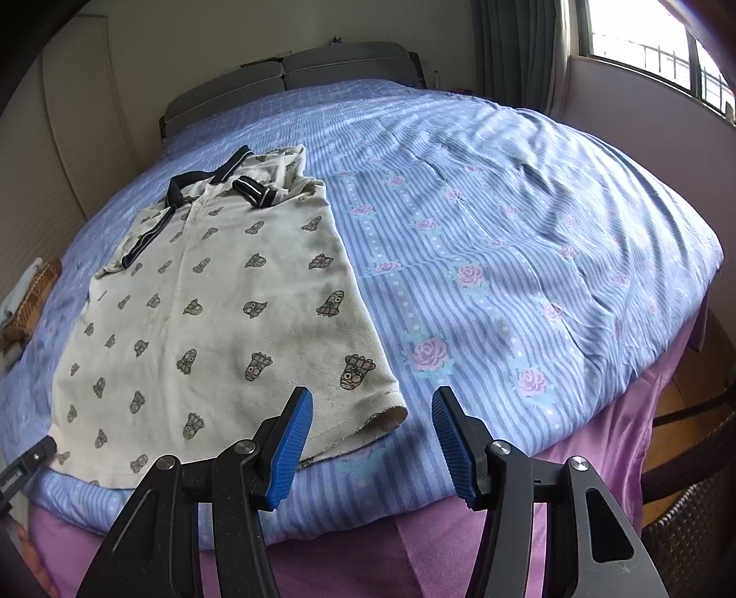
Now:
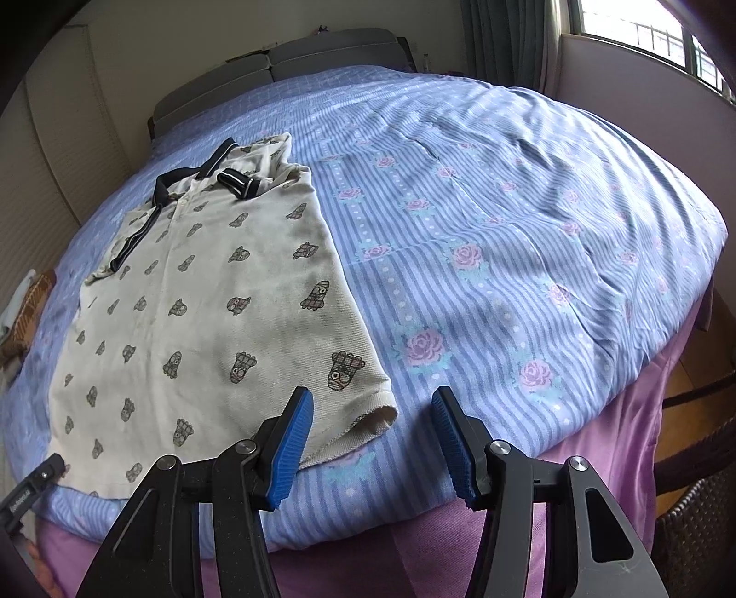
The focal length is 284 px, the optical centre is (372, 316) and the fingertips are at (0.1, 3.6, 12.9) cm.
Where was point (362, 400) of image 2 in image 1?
[374, 399]
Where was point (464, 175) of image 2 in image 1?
[470, 198]
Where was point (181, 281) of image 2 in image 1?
[196, 282]
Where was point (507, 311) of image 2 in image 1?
[505, 325]
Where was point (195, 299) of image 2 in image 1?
[211, 300]
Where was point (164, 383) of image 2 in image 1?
[177, 379]
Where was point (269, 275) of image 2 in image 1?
[286, 282]
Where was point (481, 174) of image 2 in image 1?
[486, 197]
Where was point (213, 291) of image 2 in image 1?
[229, 294]
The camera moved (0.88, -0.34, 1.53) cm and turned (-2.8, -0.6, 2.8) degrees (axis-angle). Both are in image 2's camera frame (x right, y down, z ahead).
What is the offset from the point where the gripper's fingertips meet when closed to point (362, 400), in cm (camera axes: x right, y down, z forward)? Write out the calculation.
Same point in image 1: (374, 399)
Lens distortion: small
With the camera's turn undone = (374, 399) rotated by (2.8, 0.6, -2.8) degrees = (381, 384)
Shift in x = 381 - 362 = 19 px
Pixels from centre = 381 - 372 = 9 px
Depth = (focal length * move right - pixels from centre * move ahead) / shift = (284 * 0.88 - 9 * 1.53) / 19 = (249.92 - 13.77) / 19 = 236.15 / 19 = 12.4 cm
Right of the camera = (x - centre x) * depth / focal length = (362 - 372) * 12.4 / 284 = -0.4 cm
Down from the camera = (y - centre y) * depth / focal length = (400 - 316) * 12.4 / 284 = 3.7 cm
From the fingertips = (right, down, depth) - fingertips = (-0.4, 3.7, 12.4) - (0.1, 3.6, 12.9) = (-0.5, 0.1, -0.5) cm
Between the fingers? yes
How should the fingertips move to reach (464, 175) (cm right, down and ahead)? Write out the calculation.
Same point in image 1: (470, 198)
Lens distortion: too large to triangulate
Depth by eye ≈ 25.1 cm
Right of the camera ≈ 9.3 cm
Down from the camera ≈ -14.2 cm
From the fingertips = (right, down, depth) - fingertips = (9.3, -14.2, 25.1) - (0.1, 3.6, 12.9) = (9.2, -17.8, 12.2) cm
Between the fingers? no
